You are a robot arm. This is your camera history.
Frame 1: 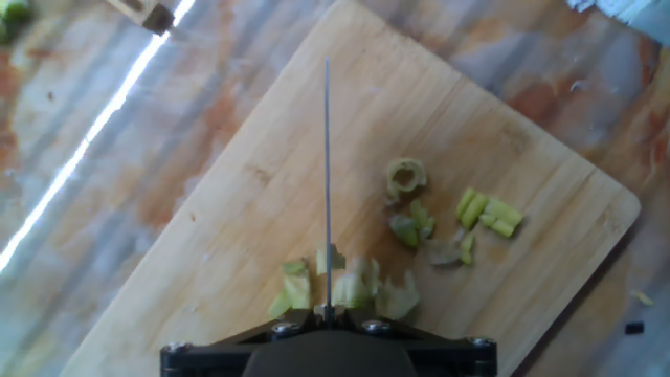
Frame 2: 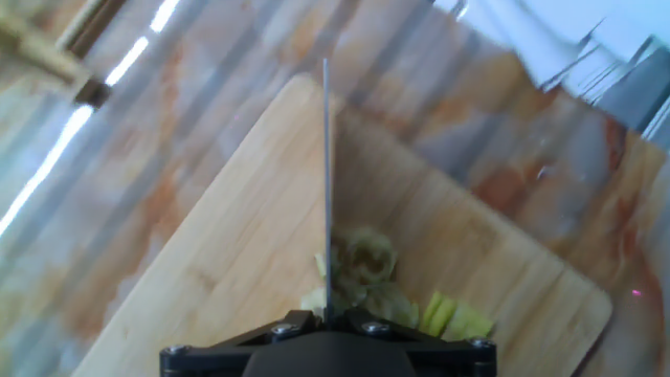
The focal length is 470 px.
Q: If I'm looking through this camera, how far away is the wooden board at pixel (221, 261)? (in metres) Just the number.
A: 0.278
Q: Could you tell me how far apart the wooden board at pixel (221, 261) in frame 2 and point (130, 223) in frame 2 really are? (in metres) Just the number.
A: 0.068
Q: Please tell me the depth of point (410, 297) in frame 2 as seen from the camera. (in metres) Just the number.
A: 0.276
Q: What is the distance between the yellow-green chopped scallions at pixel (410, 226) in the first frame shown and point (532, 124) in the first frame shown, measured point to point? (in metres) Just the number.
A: 0.099
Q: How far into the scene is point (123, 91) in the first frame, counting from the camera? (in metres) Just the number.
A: 0.342
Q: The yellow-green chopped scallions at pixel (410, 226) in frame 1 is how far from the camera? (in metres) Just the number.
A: 0.299
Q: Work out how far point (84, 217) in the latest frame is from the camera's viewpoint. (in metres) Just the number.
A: 0.299
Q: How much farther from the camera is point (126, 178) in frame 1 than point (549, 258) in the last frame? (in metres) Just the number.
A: 0.063
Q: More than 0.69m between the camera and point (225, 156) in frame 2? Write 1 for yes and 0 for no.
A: 0
